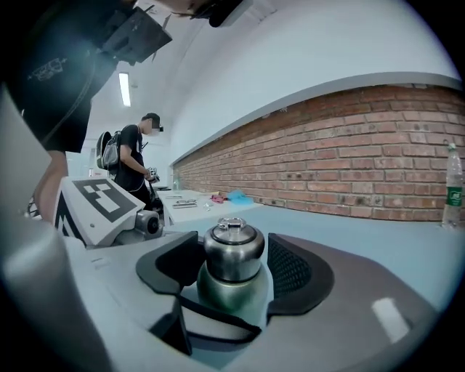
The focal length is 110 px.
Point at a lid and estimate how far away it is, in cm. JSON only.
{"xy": [233, 232], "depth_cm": 8.0}
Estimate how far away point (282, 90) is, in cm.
47.9
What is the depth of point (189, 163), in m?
1.968
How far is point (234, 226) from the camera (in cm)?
8.3
